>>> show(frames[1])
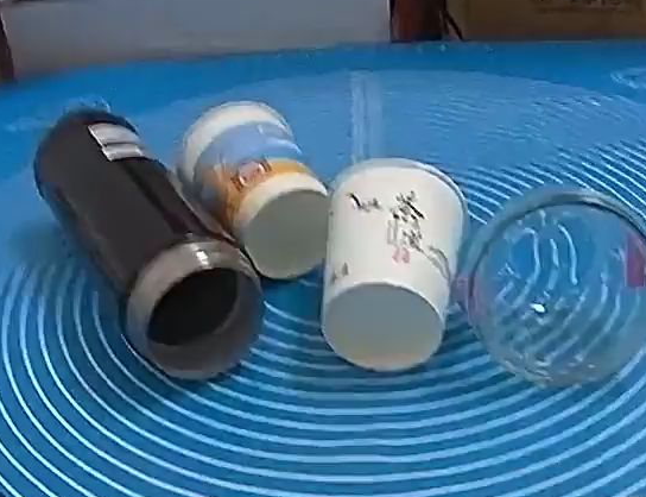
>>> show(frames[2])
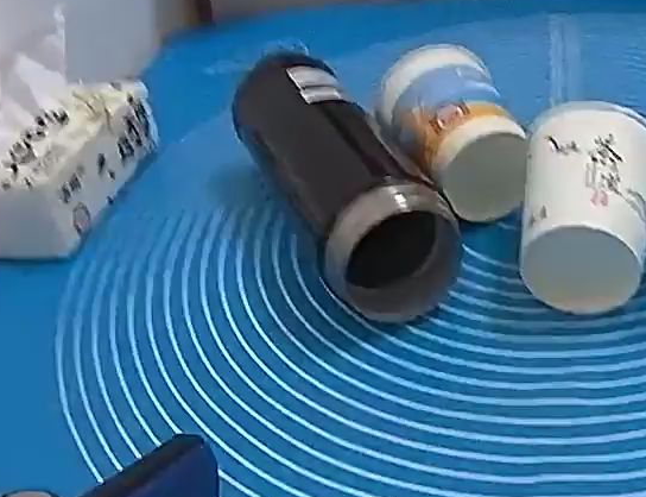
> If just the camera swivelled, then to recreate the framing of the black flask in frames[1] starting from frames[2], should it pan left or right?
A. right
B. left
A.
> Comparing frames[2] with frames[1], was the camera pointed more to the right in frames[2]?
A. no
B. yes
A.
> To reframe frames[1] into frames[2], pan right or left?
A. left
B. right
A.
